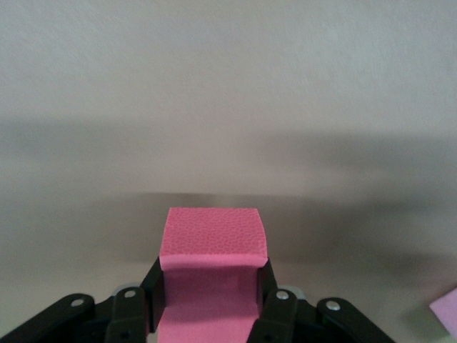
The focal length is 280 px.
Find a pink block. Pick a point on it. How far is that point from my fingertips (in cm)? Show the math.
Where the fingertips would meet: at (213, 279), depth: about 16.4 cm
Pink block: at (213, 250), depth: about 14.5 cm
Forward = object depth - fingertip depth = 14.5 - 16.4 = -1.9 cm
Right of the fingertips: about 0.1 cm
Down from the fingertips: about -2.3 cm
Straight-line distance = sqrt(forward^2 + right^2 + down^2) = sqrt((-1.9)^2 + 0.1^2 + (-2.3)^2) = 3.0 cm
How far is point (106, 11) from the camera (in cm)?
20.4
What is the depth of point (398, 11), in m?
0.215
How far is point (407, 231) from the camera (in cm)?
27.5
